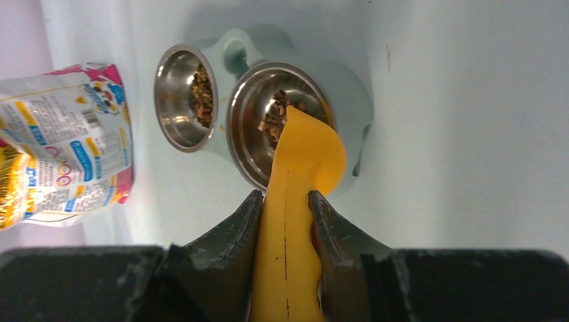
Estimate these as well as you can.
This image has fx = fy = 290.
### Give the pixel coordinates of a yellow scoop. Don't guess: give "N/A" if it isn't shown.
(304, 151)

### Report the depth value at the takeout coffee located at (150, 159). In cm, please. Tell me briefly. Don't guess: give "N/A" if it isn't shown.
N/A

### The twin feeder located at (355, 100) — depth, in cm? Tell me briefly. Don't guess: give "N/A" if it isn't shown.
It's roughly 26.6 cm from the lens.

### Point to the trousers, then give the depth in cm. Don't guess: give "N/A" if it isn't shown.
N/A

